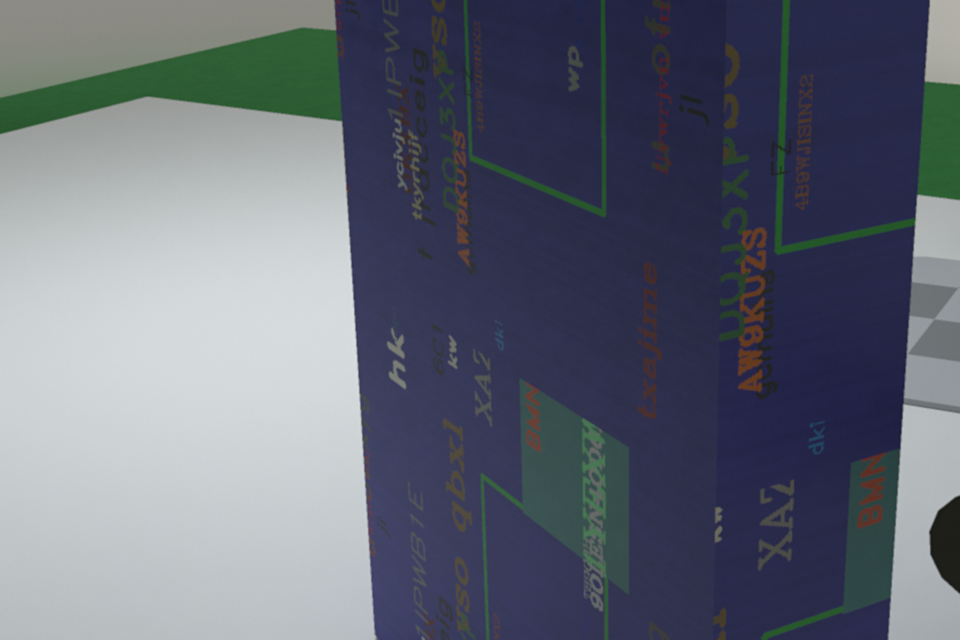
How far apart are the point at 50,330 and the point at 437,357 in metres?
0.455

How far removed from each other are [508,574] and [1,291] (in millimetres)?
566

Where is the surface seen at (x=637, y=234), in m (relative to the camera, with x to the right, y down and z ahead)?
(0.034, -0.019, 0.340)

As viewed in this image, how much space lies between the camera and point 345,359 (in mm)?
789

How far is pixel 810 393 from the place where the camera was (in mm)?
337

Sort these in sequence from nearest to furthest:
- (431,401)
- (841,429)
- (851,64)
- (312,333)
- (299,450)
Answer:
1. (851,64)
2. (841,429)
3. (431,401)
4. (299,450)
5. (312,333)

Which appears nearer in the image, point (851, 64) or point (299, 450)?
point (851, 64)

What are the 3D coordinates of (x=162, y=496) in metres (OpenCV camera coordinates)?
(-0.132, 0.074, 0.648)

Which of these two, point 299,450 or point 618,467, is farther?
point 299,450

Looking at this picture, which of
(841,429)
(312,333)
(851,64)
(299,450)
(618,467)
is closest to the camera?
(851,64)

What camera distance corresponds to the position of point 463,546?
456mm

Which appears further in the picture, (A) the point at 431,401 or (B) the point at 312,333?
(B) the point at 312,333

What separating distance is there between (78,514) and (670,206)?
383 mm

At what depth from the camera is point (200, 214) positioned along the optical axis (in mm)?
1054

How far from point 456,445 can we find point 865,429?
0.136m

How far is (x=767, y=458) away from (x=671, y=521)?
0.028 metres

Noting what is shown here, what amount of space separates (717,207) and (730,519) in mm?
70

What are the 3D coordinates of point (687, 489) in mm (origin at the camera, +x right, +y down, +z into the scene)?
(46, 37, 342)

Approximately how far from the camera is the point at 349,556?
1.947 feet

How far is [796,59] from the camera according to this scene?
1.013ft

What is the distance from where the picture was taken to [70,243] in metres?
0.999

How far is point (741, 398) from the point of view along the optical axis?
12.90 inches

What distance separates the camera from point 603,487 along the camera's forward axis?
37.5 cm
